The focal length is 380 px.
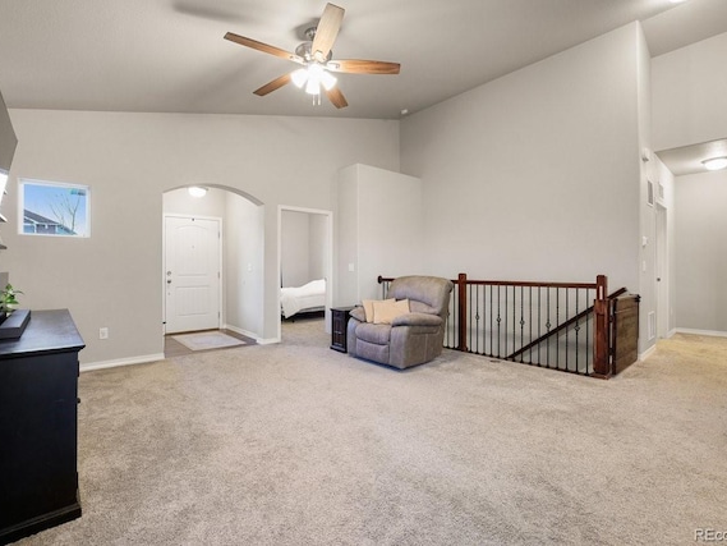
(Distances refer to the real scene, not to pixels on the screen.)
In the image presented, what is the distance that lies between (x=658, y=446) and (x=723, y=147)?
4308 millimetres

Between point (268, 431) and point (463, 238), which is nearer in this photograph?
point (268, 431)

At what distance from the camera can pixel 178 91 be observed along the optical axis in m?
4.04

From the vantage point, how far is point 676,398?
317 cm

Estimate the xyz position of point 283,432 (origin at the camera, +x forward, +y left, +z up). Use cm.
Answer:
(261, 55, -109)

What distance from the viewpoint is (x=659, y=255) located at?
564cm

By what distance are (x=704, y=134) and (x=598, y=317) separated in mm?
2665

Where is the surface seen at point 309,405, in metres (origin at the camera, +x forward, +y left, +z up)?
(3.10, 0.43, -1.07)

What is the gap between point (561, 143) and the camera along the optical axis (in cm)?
469

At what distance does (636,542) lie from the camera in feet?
5.07

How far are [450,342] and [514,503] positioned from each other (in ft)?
13.6

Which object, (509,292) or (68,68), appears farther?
(509,292)

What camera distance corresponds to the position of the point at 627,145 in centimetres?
415

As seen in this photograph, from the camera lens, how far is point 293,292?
25.5 ft

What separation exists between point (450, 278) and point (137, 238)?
4314 millimetres

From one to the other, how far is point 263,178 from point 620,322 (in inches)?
187

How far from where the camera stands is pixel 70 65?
10.4 feet

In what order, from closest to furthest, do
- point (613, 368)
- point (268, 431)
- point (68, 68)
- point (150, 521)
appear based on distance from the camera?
point (150, 521) → point (268, 431) → point (68, 68) → point (613, 368)

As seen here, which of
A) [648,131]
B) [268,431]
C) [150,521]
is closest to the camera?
[150,521]

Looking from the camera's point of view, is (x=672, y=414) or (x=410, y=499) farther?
(x=672, y=414)

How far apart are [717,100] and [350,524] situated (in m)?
5.70

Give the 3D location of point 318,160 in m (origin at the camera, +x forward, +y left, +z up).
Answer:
(6.01, 0.70, 1.76)

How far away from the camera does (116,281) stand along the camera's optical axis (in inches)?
174
